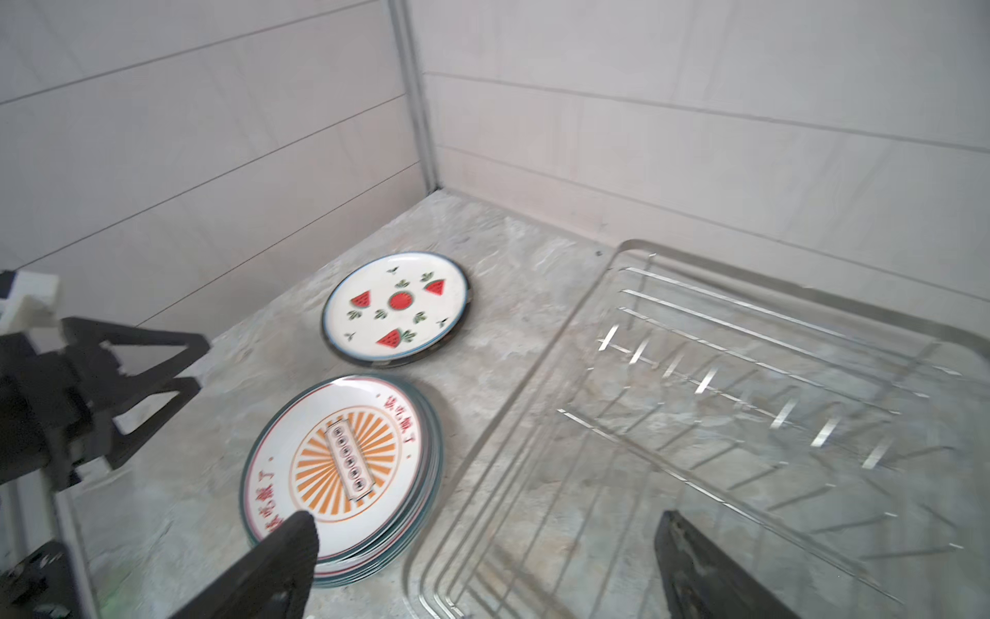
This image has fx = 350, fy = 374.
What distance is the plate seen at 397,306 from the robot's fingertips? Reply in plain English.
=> From the end effector fingertips to the plate seen at 397,306 it is 0.446 m.
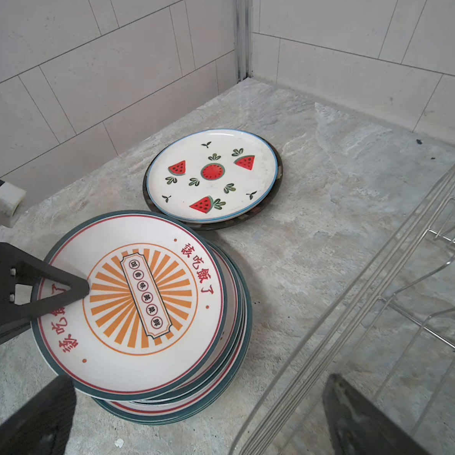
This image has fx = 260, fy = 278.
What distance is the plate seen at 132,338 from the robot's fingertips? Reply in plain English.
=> From the end effector fingertips to the plate seen at 132,338 it is 0.154 m.
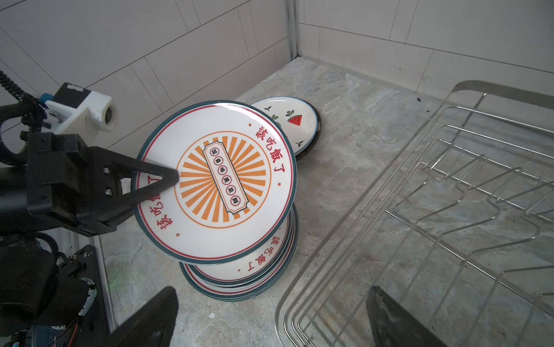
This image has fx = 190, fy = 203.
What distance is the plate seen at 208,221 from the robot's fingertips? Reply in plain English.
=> From the end effector fingertips to the plate seen at 208,221 it is 0.132 m.
